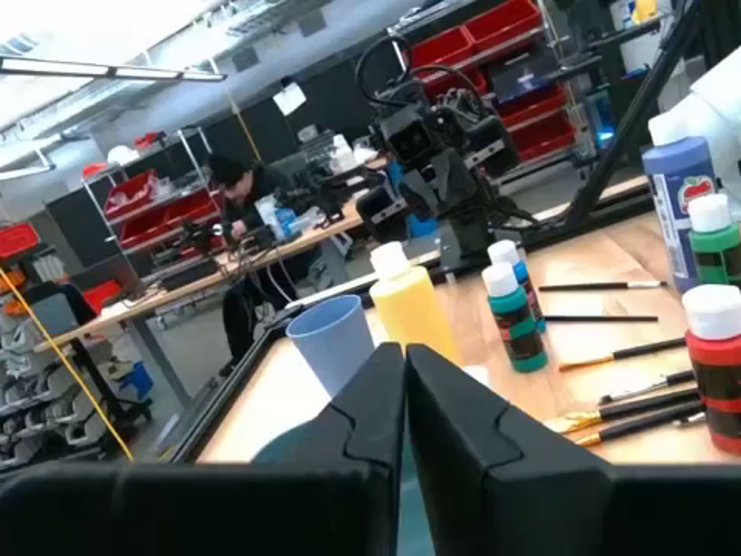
Does moving the white cap at (713, 301) a short way to the right in the image take it farther from the yellow bottle at (405, 295)? -> Yes.
Which of the blue cup at (329, 334) or the white cap at (713, 301) would a ball rolled straight from the camera at constant speed take longer to hit, if aimed at each in turn? -> The blue cup.
From the camera's view, which side of the white cap at (713, 301), right or left, is farther from the gripper? -> Right.
Suppose a calibration error shifted a marker from the blue cup at (329, 334) to the small teal-banded bottle at (507, 295). In which direction is the shift, left or right? -> Right.
From the camera's view, is it false that the small teal-banded bottle at (507, 295) is to the left of the gripper? -> Yes.
